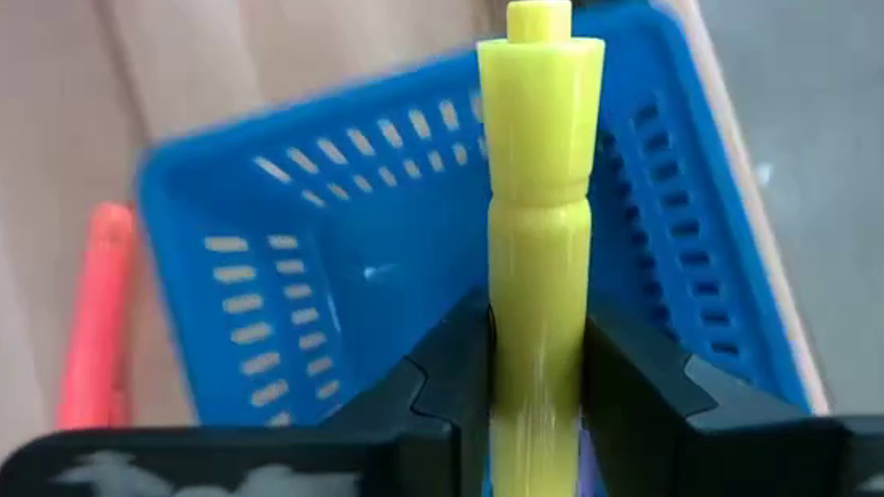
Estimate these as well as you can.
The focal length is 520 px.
Tool frame: the yellow marker's up/down offset from the tool axis?
2.0 inches up
